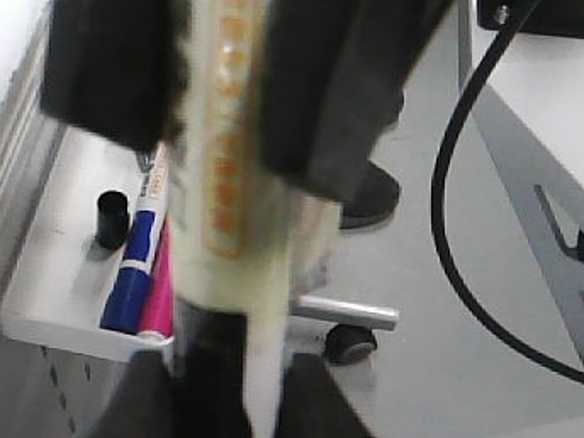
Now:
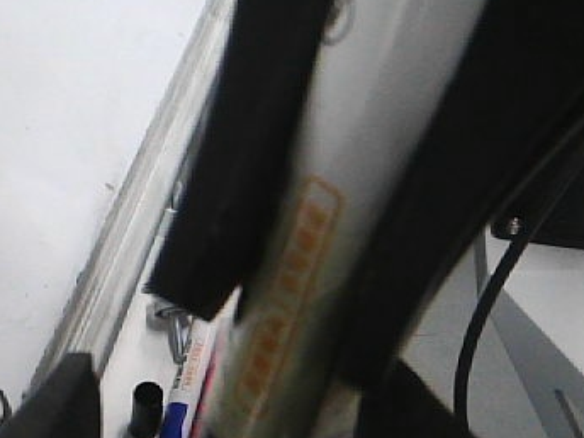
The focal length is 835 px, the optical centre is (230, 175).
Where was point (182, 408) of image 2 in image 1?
[149, 215]
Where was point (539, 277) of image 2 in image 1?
[526, 69]
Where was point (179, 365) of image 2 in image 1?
[145, 174]
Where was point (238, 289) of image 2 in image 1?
moved
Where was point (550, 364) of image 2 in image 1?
[531, 159]
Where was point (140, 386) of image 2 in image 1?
[103, 195]
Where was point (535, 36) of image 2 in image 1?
moved
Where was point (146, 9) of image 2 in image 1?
out of view
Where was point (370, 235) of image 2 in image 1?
moved
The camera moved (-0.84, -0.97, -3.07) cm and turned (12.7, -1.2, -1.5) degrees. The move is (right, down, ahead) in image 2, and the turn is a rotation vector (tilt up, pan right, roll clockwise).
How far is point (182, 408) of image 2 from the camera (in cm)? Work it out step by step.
Same point in image 1: (149, 215)
Lens distortion: small
Corrected for the turn = (149, 215) rotated by (-12.7, 1.2, 1.5) degrees = (161, 403)
Shift in x = 161 - 182 = -21 px
Pixels from centre = 161 - 230 = -69 px
Depth = (focal length * move right - pixels from centre * move ahead) / shift = (835 * (-0.84) - (-69) * (-3.07)) / (-21) = (-701.4 - 211.83) / (-21) = -913.23 / (-21) = 43.5 cm
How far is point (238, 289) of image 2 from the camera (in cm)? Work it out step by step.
Same point in image 1: it moved, so can't triangulate
Depth by eye ≈ 11.0 cm
